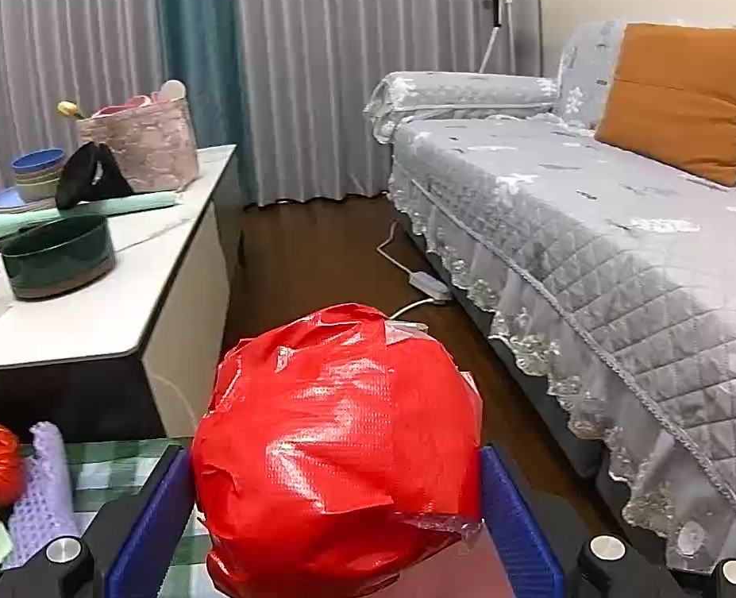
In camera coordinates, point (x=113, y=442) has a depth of 15.8 in.
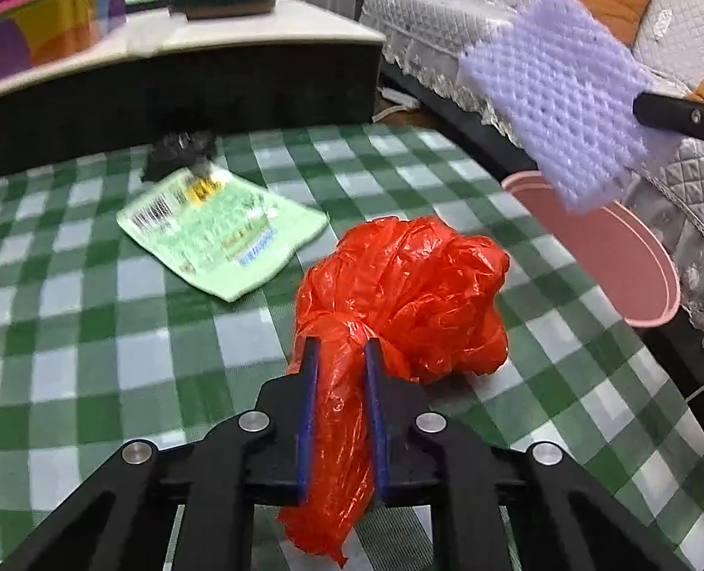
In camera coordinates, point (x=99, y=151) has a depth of 11.4 in.
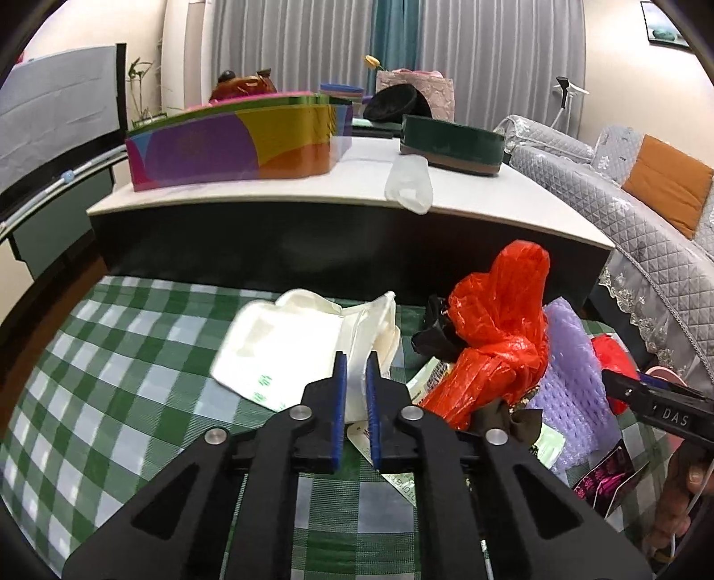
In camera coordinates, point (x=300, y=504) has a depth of 4.6 in.
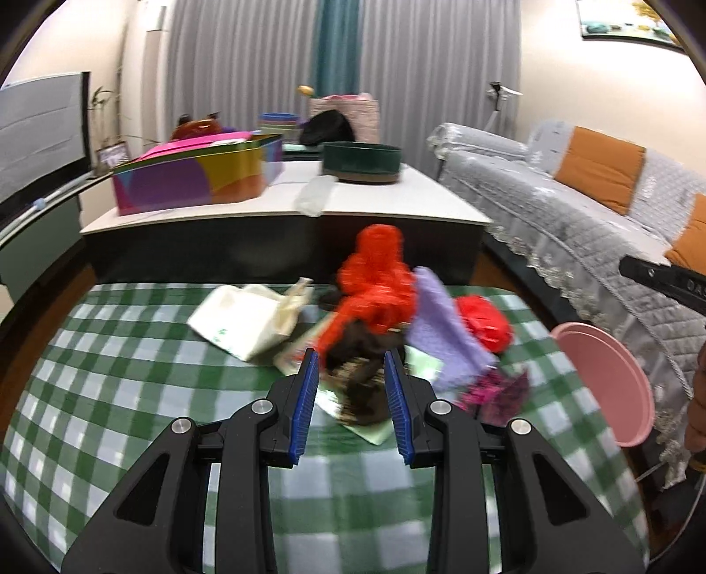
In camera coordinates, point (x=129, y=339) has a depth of 9.1 in.
